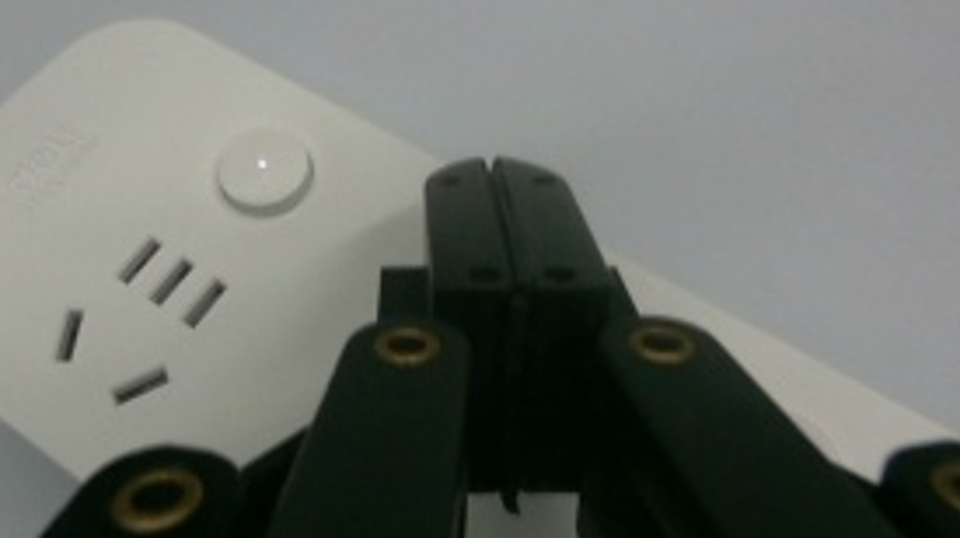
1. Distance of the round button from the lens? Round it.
0.12 m
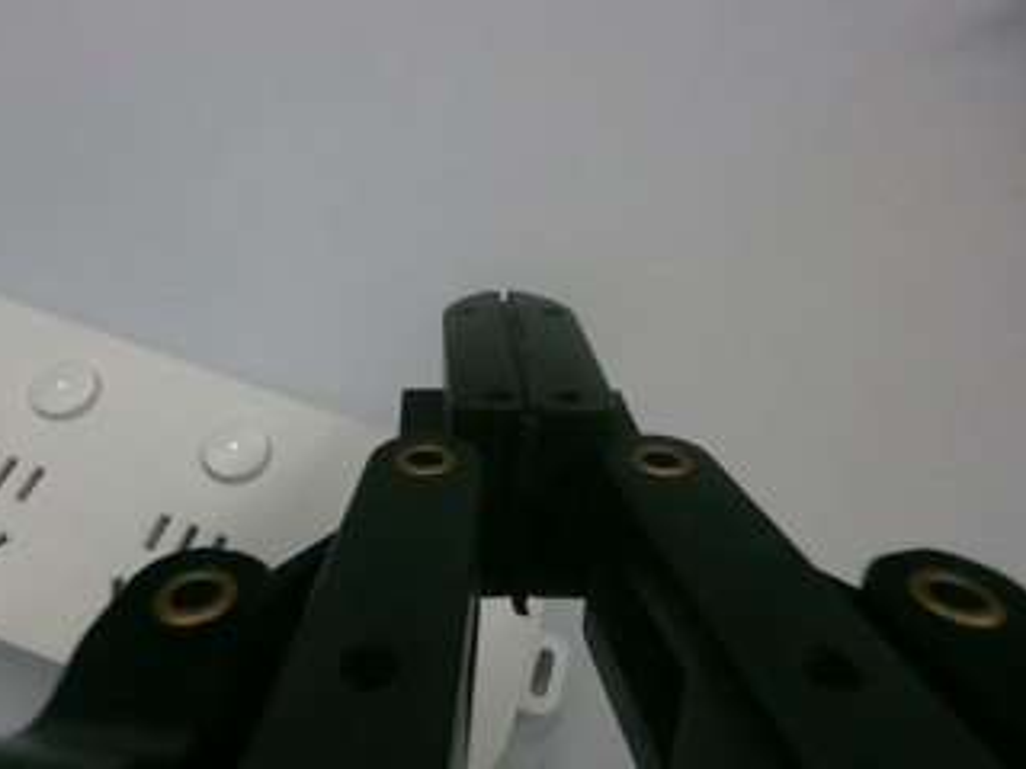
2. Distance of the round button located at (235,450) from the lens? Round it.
0.15 m
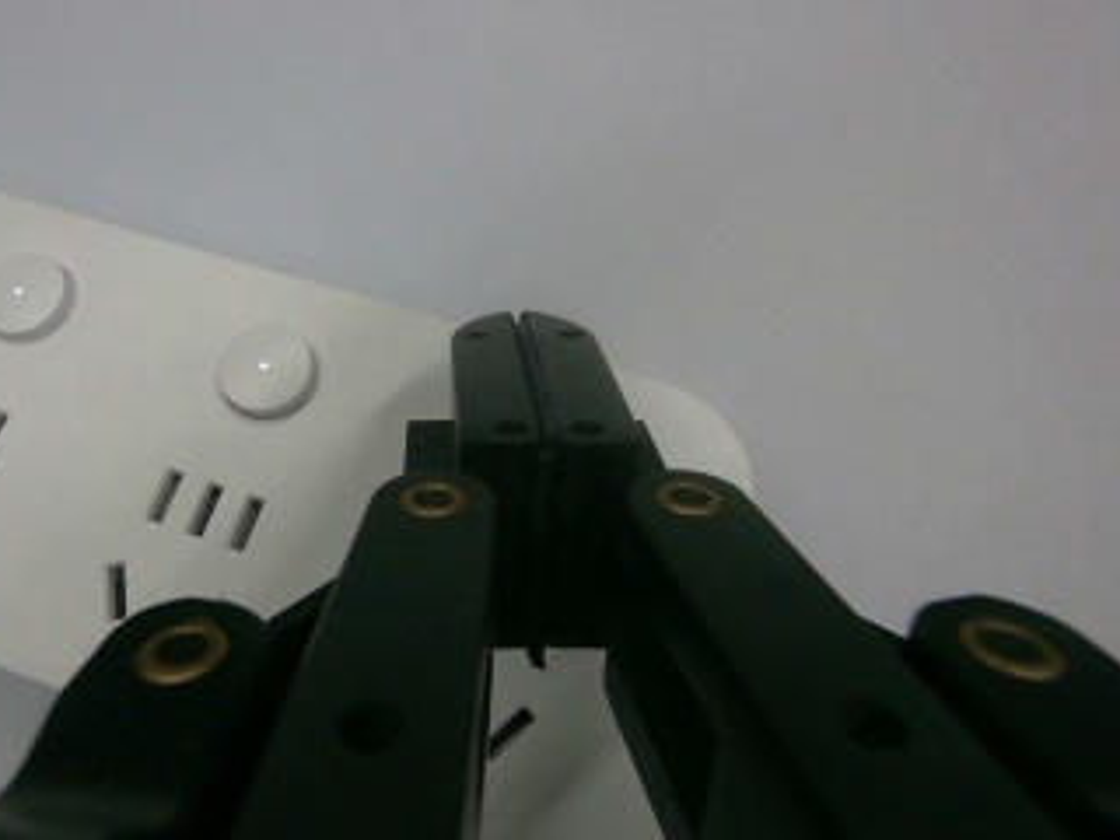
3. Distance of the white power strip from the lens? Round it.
0.11 m
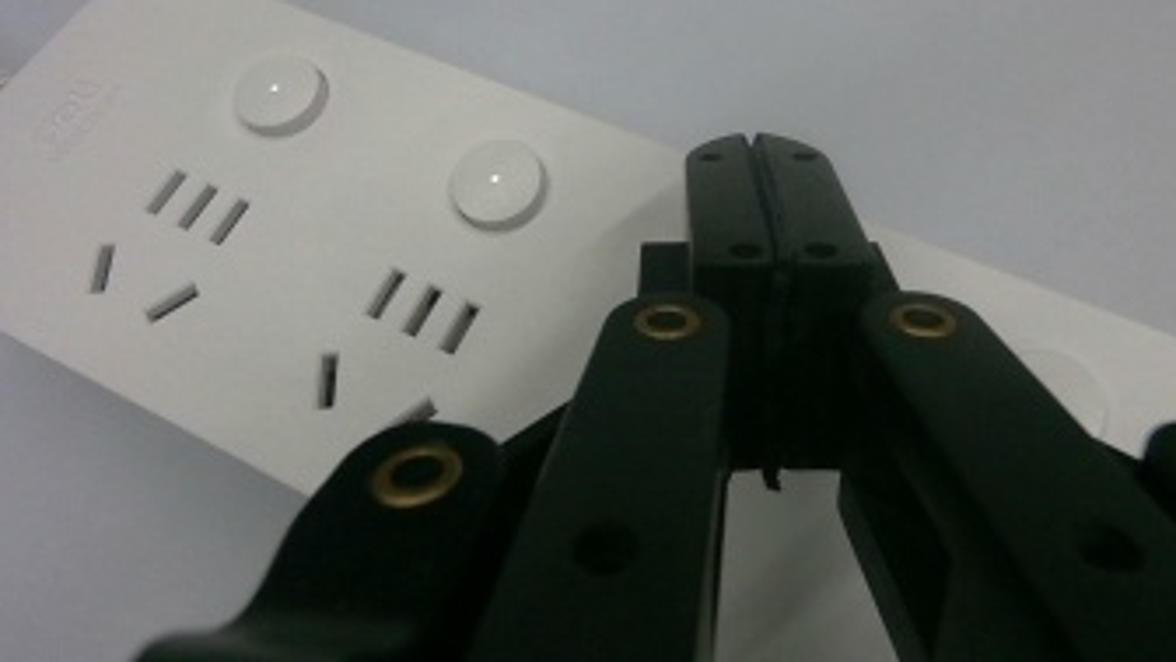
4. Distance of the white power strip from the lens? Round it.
0.11 m
